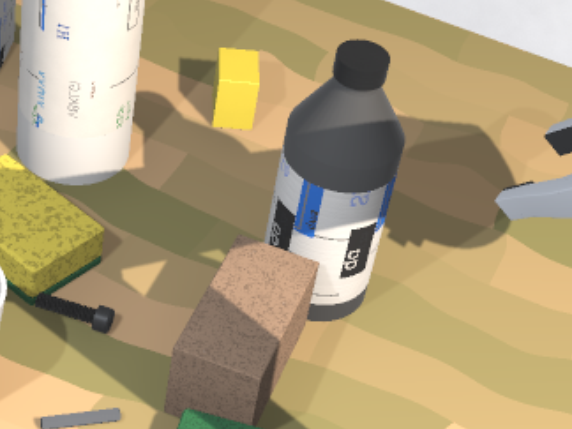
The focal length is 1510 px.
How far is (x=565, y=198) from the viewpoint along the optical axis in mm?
837

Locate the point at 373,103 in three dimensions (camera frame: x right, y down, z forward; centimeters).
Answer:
(4.8, -6.1, 83.8)

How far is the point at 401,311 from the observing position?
941 mm

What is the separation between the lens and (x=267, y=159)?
3.380ft

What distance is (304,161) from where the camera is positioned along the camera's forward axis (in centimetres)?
85.0

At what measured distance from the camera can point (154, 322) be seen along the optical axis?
0.902 meters

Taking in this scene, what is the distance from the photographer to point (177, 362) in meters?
0.822

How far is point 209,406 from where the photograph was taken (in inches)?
32.87

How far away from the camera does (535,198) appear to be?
0.862m

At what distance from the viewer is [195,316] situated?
32.84 inches
